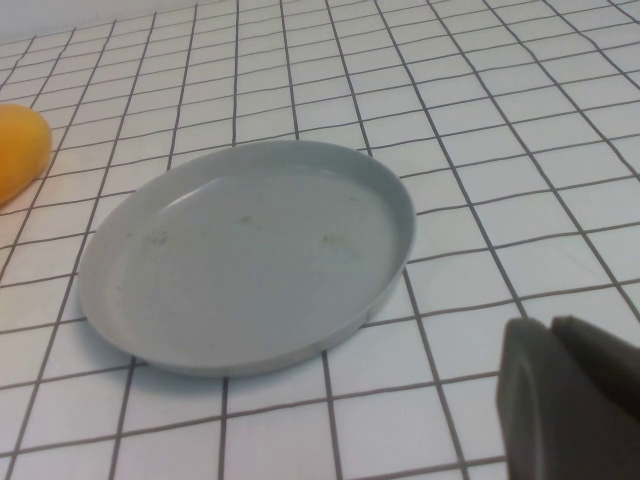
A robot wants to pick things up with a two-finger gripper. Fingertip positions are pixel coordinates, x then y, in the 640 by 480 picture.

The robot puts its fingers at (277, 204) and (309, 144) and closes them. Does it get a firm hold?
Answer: Yes

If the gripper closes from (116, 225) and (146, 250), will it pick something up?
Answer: No

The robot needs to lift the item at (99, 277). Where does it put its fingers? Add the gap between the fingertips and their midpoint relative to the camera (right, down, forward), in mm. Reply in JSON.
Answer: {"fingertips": [[122, 386], [165, 335]], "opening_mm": 36, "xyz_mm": [-90, 56, 317]}

